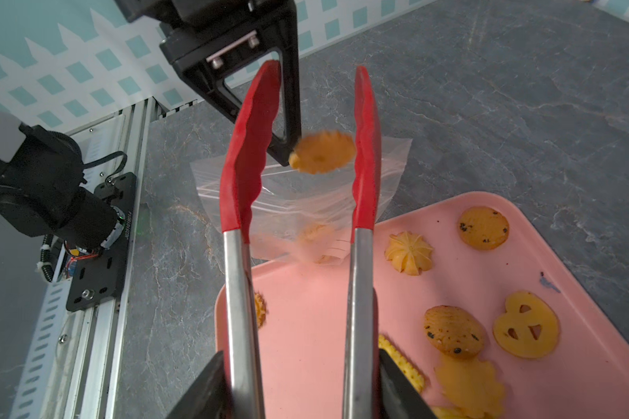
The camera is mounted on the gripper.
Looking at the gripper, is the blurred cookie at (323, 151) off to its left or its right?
right
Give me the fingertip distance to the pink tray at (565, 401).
21.4 cm
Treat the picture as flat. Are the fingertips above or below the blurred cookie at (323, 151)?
below
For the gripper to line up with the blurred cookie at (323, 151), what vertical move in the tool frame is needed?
4.7 cm up
